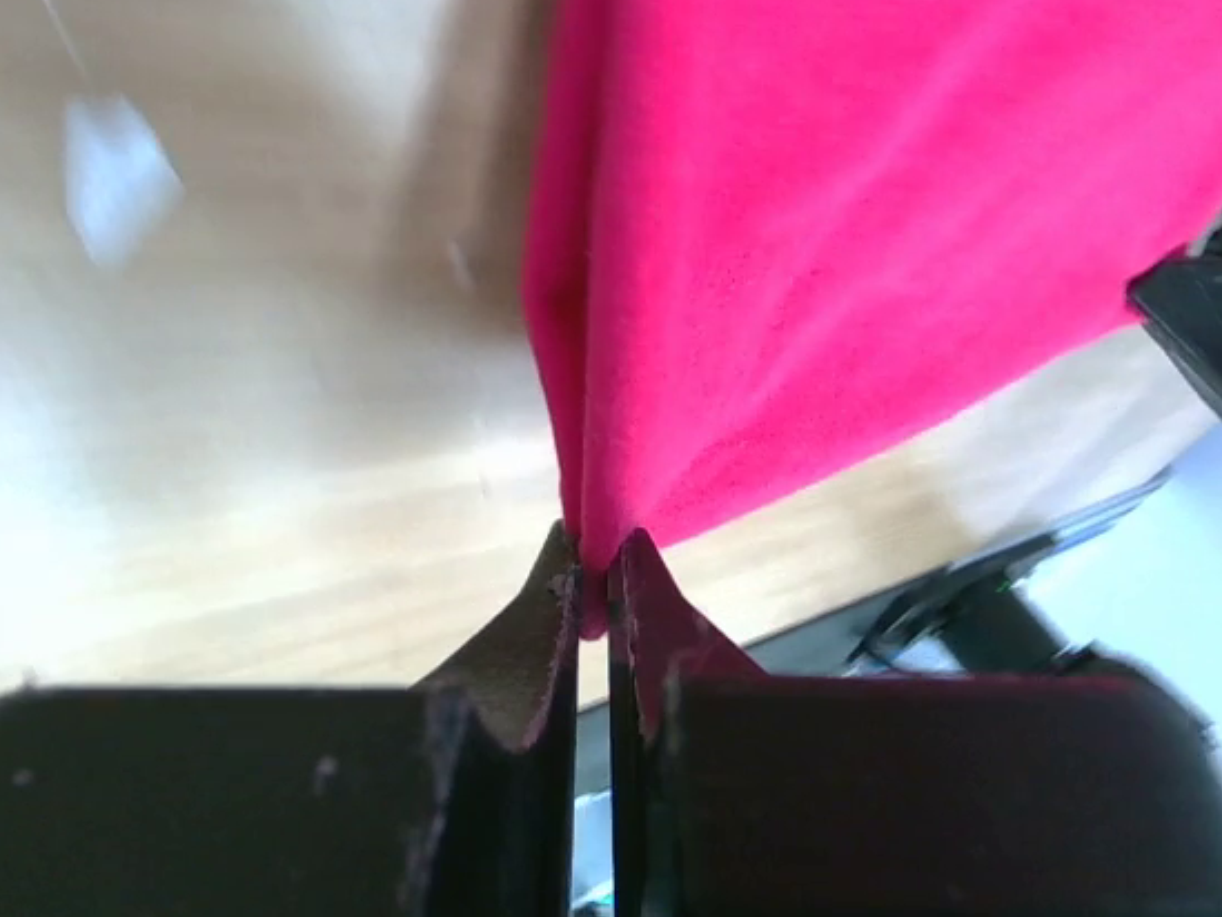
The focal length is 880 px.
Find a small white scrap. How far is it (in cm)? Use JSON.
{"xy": [121, 183], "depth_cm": 9.3}
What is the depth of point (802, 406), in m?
0.194
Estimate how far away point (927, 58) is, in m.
0.136
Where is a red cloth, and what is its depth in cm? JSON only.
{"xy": [873, 143], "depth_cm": 14.4}
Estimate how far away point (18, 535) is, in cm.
12.2
